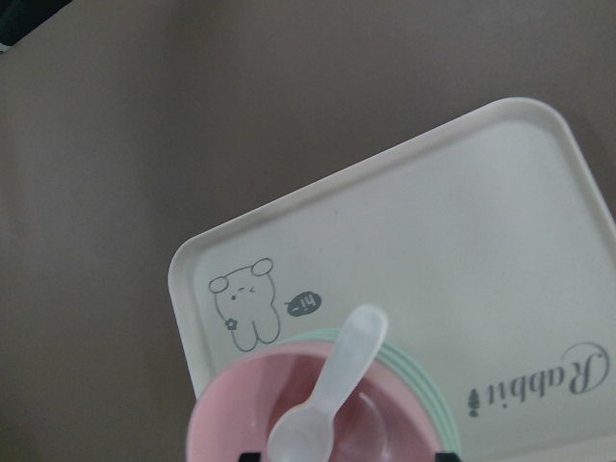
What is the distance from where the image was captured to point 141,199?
0.395m

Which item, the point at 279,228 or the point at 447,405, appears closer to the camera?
the point at 447,405

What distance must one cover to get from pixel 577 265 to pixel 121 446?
1.235 ft

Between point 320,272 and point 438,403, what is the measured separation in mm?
117

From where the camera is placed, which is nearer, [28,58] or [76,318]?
[76,318]

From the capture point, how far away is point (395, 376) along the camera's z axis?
8.55 inches

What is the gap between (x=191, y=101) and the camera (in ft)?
1.264

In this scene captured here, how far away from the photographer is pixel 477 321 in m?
0.287

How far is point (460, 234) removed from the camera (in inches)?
11.64

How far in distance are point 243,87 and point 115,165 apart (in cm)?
14.3

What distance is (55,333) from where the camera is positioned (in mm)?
416

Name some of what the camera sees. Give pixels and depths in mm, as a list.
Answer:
- spoon (328, 394): 209 mm
- pink bowl (231, 414): 237 mm

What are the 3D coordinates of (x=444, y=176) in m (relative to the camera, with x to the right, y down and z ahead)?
(0.092, -0.036, 0.303)

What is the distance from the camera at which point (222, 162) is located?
368 mm

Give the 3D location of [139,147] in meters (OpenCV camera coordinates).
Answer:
(-0.153, -0.074, 0.401)

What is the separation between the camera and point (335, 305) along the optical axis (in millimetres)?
322

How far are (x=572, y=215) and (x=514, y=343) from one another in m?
0.087

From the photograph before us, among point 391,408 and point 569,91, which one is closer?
point 391,408
